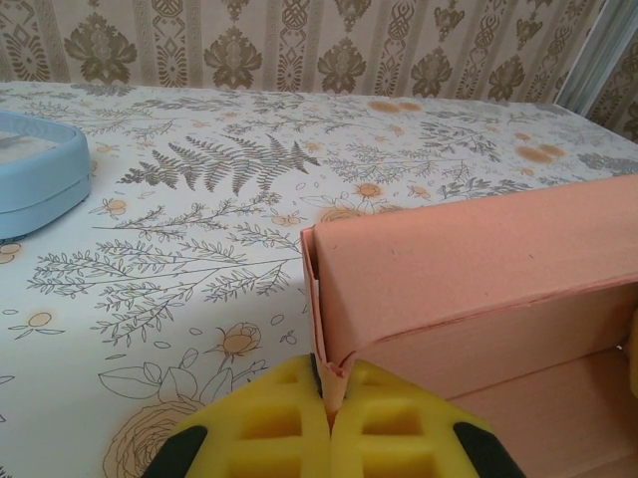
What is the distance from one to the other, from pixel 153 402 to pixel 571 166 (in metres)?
0.46

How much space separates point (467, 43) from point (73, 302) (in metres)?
0.58

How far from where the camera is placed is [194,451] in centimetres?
5.6

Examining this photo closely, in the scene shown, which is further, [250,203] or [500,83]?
[500,83]

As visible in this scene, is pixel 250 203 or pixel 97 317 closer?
pixel 97 317

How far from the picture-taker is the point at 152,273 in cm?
20.8

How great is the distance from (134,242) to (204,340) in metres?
0.08

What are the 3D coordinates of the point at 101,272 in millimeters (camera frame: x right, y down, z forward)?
(-117, 17, 204)

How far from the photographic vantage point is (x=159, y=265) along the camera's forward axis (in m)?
0.21

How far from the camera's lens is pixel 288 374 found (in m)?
0.08

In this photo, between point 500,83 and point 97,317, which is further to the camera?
point 500,83

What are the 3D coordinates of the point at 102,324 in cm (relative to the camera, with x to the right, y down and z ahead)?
(-10.2, 3.9, 17.9)

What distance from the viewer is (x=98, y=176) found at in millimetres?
272

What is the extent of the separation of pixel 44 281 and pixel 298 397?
18.2 cm

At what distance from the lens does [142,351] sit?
6.76 inches

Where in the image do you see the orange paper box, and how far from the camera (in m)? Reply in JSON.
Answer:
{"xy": [469, 259], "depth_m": 0.082}

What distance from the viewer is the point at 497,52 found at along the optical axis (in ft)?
1.88

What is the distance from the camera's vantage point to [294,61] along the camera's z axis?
1.603 ft
